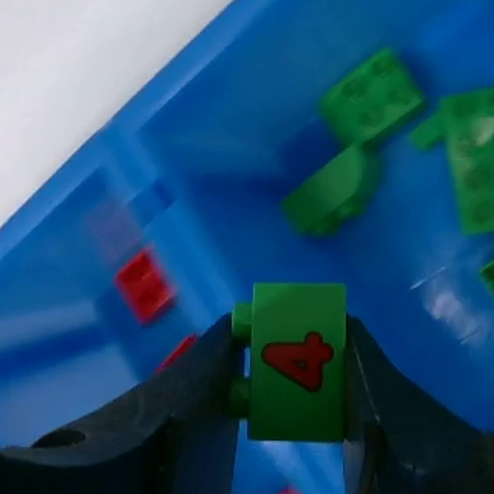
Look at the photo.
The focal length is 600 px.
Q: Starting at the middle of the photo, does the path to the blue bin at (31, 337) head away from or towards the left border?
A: towards
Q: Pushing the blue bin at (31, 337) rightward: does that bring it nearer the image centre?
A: yes
